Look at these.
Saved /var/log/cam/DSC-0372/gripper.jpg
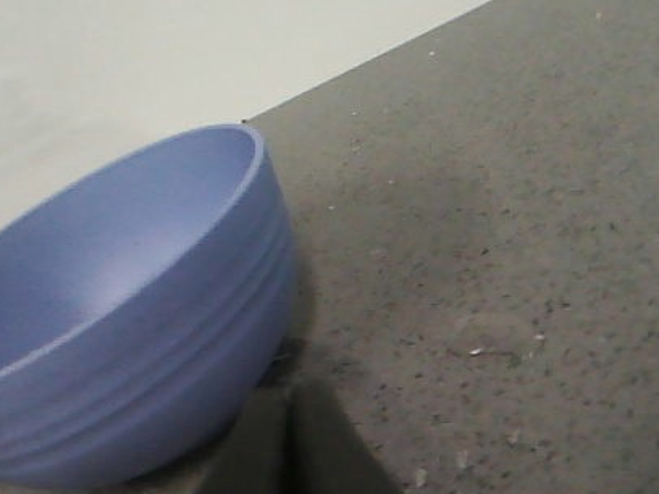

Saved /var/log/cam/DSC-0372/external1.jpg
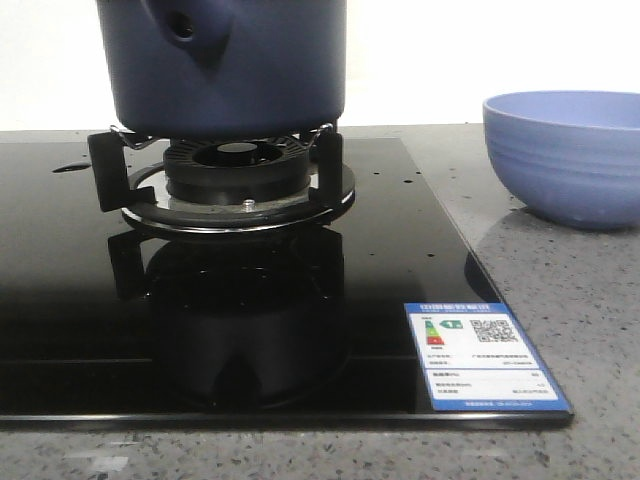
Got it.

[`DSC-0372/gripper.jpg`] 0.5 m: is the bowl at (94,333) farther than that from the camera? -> Nope
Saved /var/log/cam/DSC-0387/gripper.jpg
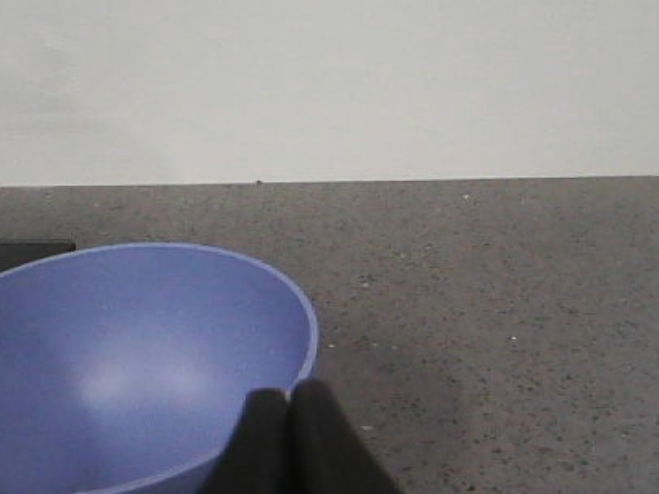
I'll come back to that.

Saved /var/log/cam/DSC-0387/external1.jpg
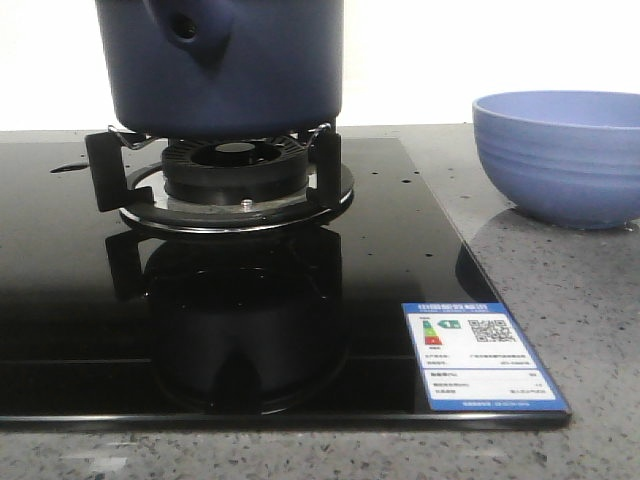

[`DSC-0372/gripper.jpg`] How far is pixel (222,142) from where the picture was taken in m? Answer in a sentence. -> Along the camera's viewing axis, pixel (222,142) is 0.289 m out.
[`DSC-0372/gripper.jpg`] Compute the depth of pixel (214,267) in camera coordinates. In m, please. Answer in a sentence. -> The z-distance from the camera to pixel (214,267) is 0.214 m.
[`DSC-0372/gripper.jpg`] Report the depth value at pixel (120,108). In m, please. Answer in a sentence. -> The distance from the camera to pixel (120,108) is 0.571 m.
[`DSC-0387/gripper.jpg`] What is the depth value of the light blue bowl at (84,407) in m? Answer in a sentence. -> Looking through the camera, the light blue bowl at (84,407) is about 0.326 m away.
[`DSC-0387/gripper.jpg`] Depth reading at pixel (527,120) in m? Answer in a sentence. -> The camera sees pixel (527,120) at a depth of 0.561 m.
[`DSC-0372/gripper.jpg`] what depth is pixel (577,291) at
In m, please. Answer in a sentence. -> Pixel (577,291) appears at a camera distance of 0.241 m.
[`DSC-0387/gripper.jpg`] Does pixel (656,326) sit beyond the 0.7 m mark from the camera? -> Nope
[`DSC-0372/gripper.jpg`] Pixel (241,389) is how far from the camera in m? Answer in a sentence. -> Looking through the camera, pixel (241,389) is about 0.243 m away.
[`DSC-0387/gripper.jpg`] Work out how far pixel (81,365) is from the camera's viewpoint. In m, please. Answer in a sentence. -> The picture puts pixel (81,365) at a depth of 0.330 m.
